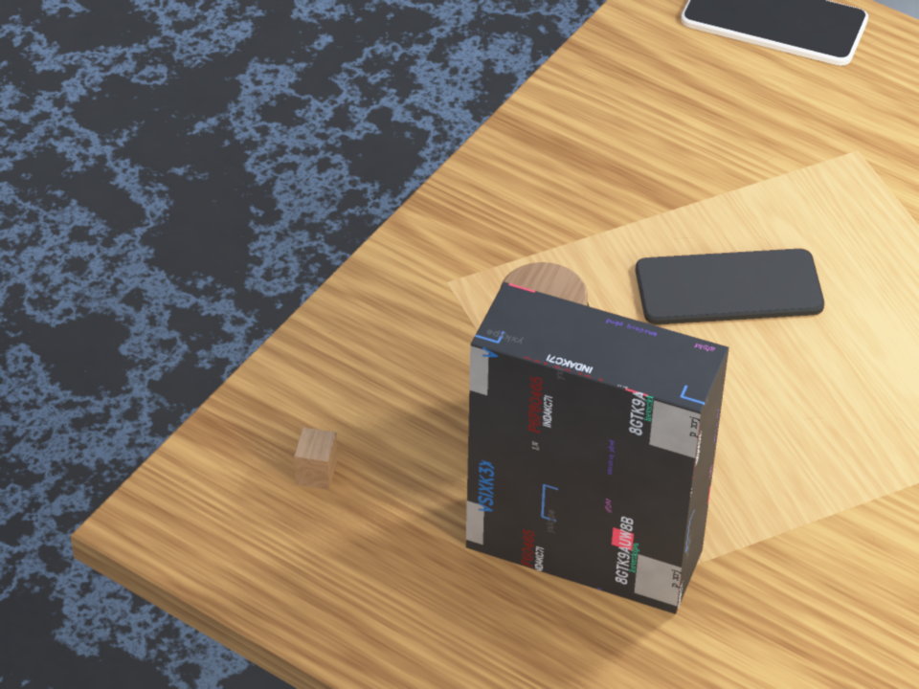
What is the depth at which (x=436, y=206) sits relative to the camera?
81.91 inches

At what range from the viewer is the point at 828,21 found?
2.228 meters

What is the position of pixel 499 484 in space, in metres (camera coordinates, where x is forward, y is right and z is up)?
(1.779, 0.027, -0.096)

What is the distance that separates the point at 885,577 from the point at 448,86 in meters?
1.418

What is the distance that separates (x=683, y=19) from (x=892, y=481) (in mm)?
525

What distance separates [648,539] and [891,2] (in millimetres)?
1444

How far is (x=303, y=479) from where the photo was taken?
1877mm

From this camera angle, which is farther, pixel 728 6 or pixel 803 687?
pixel 728 6

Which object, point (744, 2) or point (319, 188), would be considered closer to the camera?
point (744, 2)

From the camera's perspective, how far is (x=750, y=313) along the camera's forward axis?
1994 millimetres

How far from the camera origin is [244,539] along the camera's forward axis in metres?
1.849

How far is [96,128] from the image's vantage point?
120.94 inches

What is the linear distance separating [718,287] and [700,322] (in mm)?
35

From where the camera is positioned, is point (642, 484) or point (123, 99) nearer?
point (642, 484)

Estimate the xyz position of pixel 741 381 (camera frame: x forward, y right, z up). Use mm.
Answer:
(1956, 213, -28)

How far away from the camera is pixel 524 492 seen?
1.774 metres

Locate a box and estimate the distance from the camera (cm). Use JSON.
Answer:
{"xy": [592, 445], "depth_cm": 171.2}

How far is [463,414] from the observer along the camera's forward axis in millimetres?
1931
